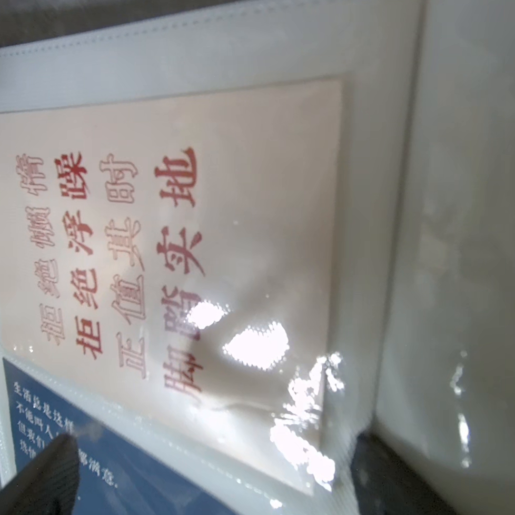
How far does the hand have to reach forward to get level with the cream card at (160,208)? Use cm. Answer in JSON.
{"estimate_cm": 2.3}
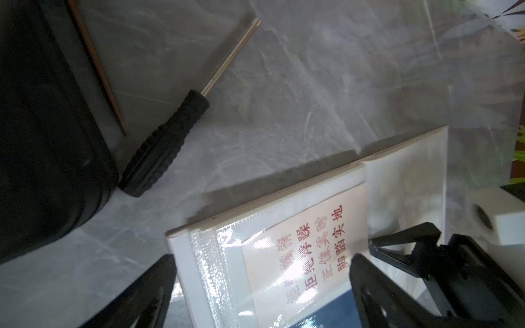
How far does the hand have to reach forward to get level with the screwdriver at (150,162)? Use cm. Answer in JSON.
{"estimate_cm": 3.7}
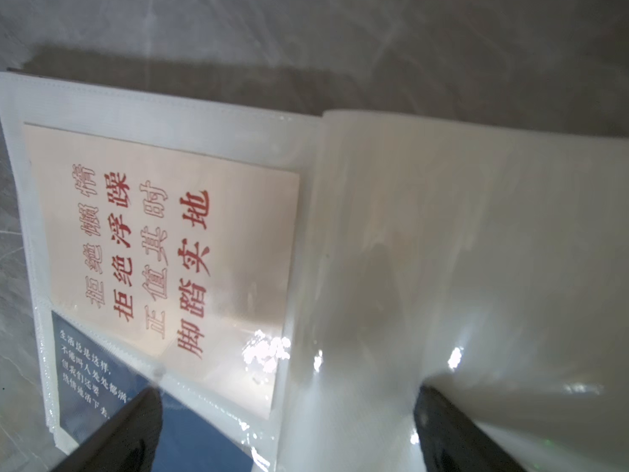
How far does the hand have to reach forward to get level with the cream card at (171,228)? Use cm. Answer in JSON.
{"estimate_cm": 3.5}
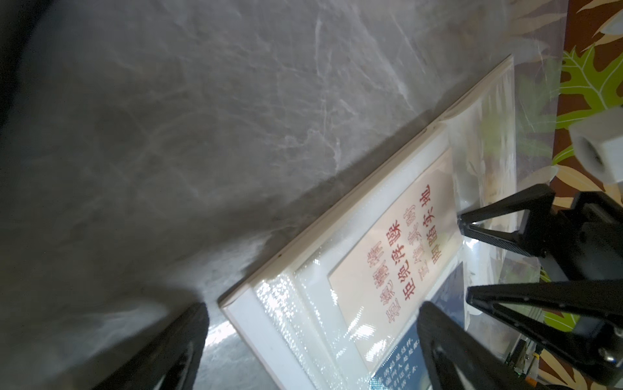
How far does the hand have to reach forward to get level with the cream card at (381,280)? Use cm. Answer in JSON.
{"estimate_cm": 5.3}
